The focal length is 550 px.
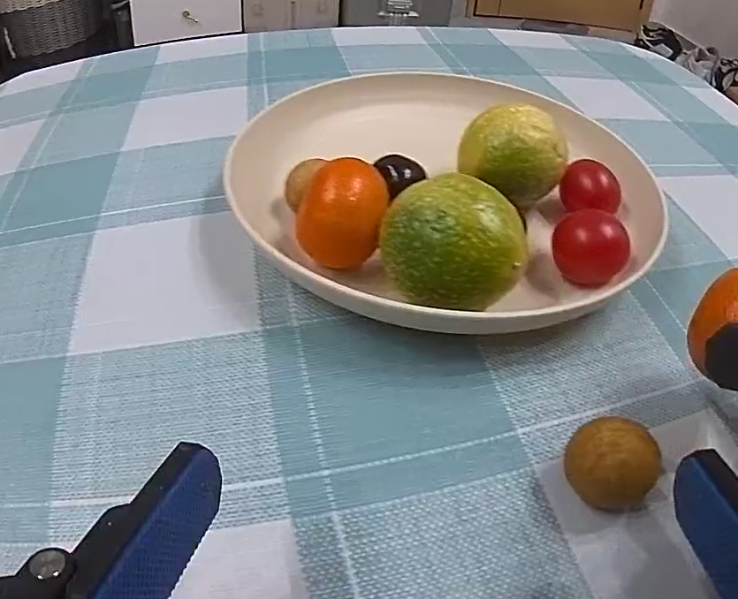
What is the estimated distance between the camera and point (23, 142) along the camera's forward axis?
304 mm

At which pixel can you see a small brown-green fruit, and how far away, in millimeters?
(613, 465), 131 millimeters

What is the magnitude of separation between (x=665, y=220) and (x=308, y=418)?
164 millimetres

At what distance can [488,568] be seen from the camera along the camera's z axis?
13.5 cm

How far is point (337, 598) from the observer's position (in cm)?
13.0

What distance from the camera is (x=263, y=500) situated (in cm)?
15.0

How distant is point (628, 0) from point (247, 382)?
2.640 metres

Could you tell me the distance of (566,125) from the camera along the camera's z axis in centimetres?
28.1

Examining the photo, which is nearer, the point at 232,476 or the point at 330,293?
the point at 232,476

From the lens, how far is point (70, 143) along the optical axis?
0.299m

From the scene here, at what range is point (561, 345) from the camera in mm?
195

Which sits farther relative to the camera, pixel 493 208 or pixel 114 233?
pixel 114 233

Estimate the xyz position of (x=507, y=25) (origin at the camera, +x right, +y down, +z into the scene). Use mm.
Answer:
(538, -1127, 1973)

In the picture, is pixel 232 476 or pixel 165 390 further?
pixel 165 390

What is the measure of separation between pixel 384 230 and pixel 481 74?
0.263 m

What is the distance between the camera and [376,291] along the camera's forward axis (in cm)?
20.5

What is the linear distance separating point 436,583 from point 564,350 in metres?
0.101

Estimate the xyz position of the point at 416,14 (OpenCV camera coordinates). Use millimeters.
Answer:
(124, -878, 1512)

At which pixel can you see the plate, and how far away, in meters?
[355, 114], 0.294 meters
